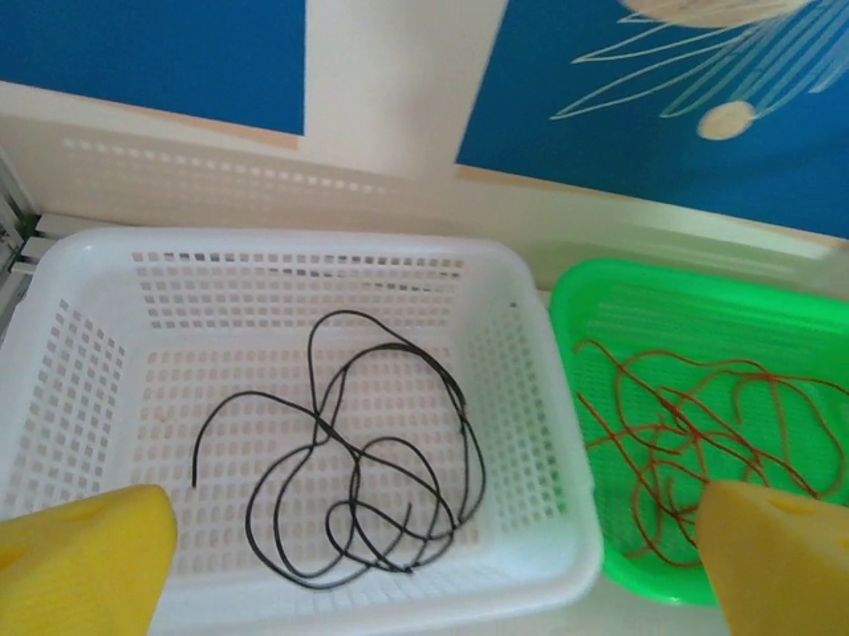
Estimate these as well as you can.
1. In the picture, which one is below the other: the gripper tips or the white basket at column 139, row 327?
The gripper tips
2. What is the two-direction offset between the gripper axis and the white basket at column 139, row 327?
Left: 22.7 cm, down: 11.1 cm
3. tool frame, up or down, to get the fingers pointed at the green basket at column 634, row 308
Down
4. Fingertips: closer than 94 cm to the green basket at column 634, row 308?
Yes
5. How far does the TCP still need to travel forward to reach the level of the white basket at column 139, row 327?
29.0 cm
